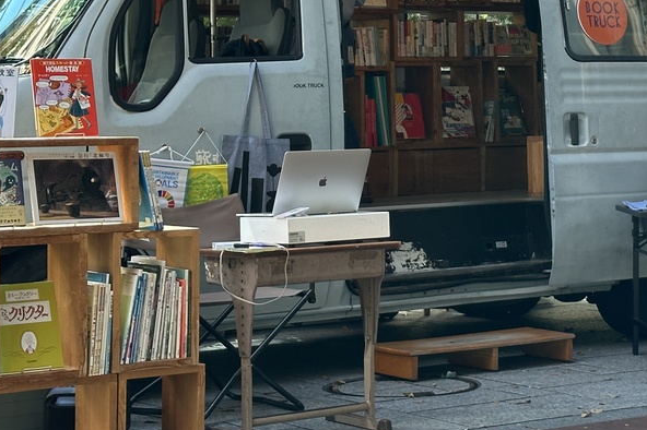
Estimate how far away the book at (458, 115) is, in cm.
1137.5
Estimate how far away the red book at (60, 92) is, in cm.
644.9
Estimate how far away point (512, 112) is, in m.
11.586
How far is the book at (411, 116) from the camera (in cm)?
1104.7
